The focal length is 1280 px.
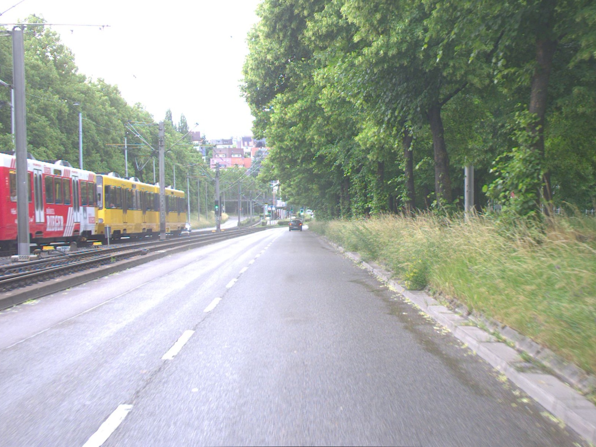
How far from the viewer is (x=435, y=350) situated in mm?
13501

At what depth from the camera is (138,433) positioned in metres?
8.55

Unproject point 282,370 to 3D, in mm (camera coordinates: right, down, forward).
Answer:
(-141, 1363, 11955)

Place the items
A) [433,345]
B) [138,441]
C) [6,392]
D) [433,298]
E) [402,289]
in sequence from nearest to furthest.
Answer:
[138,441] < [6,392] < [433,345] < [433,298] < [402,289]

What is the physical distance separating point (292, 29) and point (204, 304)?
10.6 meters

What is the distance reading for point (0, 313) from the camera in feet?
59.4

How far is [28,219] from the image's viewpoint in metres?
45.6

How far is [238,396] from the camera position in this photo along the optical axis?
10239 millimetres

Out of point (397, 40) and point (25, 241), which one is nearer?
point (397, 40)

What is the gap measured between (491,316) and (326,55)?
17.3 meters

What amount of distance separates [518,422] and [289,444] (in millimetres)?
1861

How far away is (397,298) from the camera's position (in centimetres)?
2097

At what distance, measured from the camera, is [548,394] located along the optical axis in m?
9.90

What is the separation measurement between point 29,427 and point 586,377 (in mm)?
4242

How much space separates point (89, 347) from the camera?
13895 mm

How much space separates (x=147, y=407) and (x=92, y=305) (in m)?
10.3

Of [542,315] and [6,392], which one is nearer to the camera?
[6,392]

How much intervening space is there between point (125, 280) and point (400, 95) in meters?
7.97

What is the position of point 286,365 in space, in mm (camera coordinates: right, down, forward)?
(-115, 1360, 12284)

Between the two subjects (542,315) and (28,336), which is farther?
(28,336)

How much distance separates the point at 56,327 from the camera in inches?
637

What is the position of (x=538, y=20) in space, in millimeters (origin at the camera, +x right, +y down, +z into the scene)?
(3673, -3086, 19478)

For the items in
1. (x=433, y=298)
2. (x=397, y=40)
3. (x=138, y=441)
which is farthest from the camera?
(x=397, y=40)
